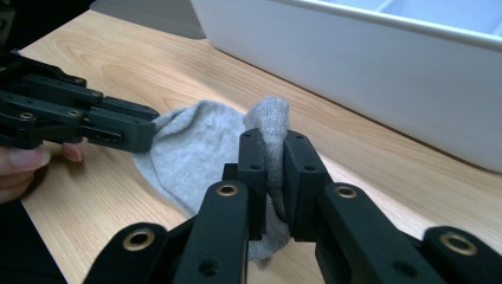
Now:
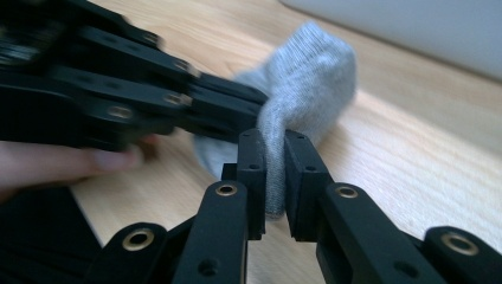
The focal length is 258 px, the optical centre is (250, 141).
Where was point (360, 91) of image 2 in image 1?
hidden
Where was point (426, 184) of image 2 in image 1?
hidden
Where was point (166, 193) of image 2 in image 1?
[105, 208]
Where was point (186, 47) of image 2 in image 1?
[133, 85]
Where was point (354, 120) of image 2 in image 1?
hidden
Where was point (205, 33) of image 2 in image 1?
[150, 72]
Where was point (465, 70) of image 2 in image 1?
[333, 102]
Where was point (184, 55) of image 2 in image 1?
[130, 91]
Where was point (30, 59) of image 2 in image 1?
moved
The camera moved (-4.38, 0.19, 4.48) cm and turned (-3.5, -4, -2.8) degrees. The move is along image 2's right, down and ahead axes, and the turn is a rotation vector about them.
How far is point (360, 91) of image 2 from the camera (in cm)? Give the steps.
Match in image 1: hidden, so can't triangulate
Estimated depth: about 15.5 cm
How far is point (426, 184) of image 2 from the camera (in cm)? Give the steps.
Match in image 1: hidden, so can't triangulate
Estimated depth: about 11.6 cm
